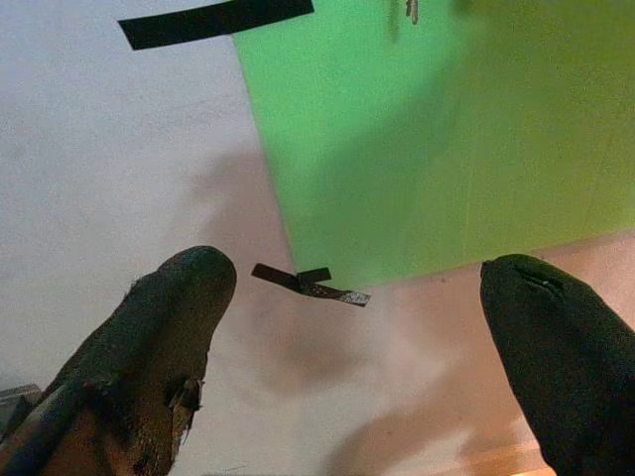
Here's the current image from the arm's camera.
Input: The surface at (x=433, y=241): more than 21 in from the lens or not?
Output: no
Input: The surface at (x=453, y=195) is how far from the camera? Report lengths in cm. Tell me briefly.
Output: The depth of the surface at (x=453, y=195) is 34.9 cm.
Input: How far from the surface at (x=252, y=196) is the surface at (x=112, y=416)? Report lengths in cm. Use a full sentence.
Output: The segment joining the surface at (x=112, y=416) and the surface at (x=252, y=196) has a length of 27.3 cm.
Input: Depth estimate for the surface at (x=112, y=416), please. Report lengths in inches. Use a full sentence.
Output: Looking through the camera, the surface at (x=112, y=416) is about 2.2 in away.
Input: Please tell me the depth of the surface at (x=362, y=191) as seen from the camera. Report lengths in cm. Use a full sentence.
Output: The range from the camera to the surface at (x=362, y=191) is 33.4 cm.
